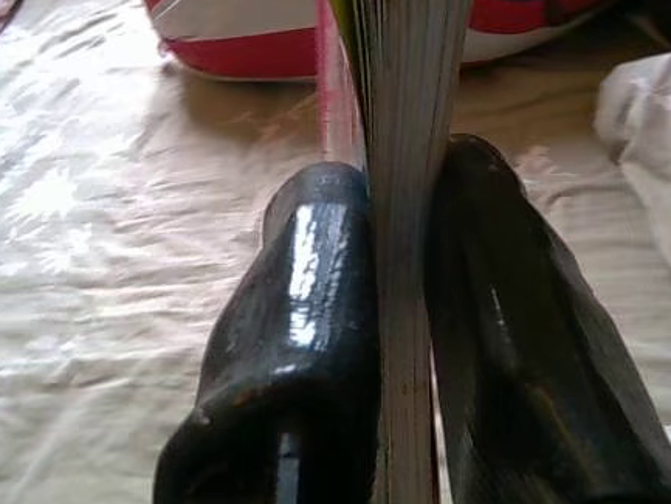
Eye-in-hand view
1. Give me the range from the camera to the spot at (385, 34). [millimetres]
Approximately 73 mm.
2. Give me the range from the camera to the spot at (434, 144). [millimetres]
Approximately 80 mm.
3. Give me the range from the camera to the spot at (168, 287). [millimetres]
Approximately 588 mm.
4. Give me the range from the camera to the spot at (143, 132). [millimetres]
Approximately 785 mm.
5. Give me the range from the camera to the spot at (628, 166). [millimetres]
Approximately 581 mm.
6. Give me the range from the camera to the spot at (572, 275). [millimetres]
Approximately 68 mm.
